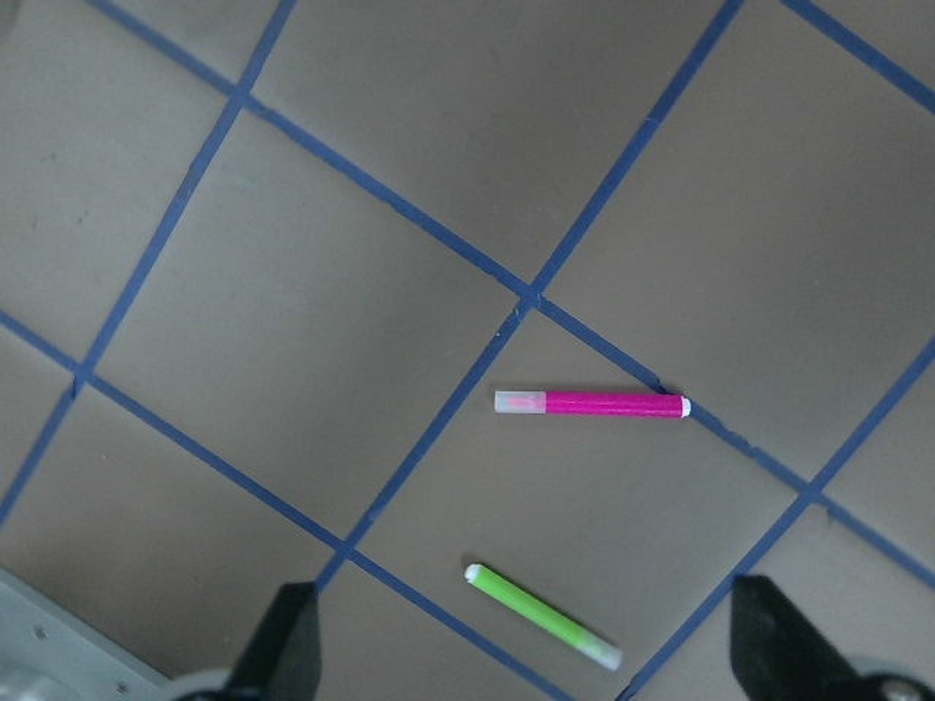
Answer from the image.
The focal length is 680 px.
From the wrist camera view, how far is the pink pen at pixel 592,405 from the fingertips in meters? Roughly is fine.
0.31 m
